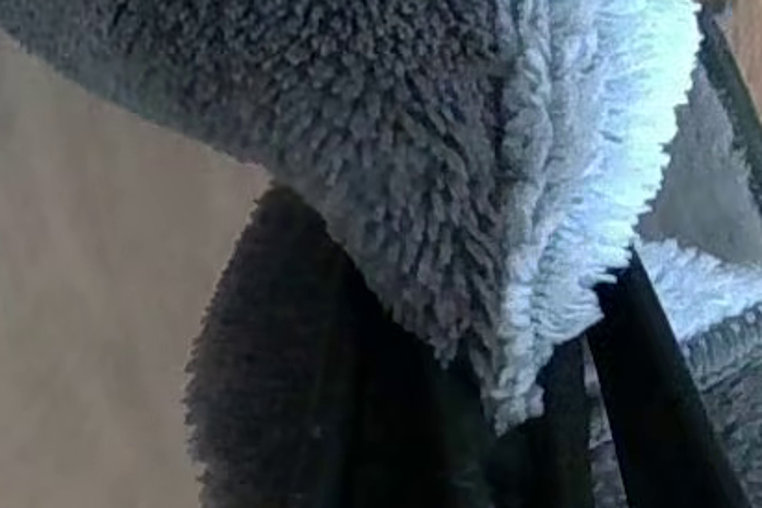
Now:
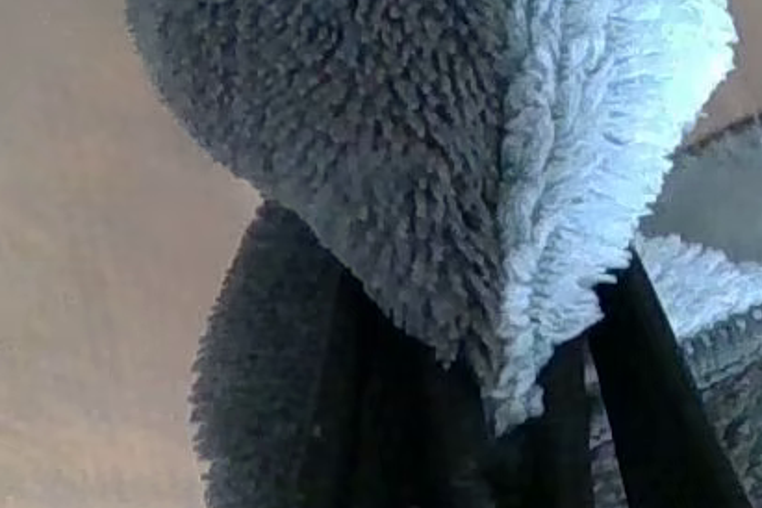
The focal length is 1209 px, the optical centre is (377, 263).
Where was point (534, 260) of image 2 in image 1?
moved
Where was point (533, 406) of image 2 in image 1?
on the gripper
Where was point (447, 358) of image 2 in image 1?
on the gripper
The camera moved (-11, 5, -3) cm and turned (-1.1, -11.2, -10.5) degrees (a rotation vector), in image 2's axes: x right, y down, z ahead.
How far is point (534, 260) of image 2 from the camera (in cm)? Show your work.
In image 1: it moved, so can't triangulate
Depth by eye ≈ 10.0 cm
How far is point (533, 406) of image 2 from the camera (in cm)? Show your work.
In image 1: it moves with the camera, so can't triangulate
Depth by eye ≈ 9.9 cm
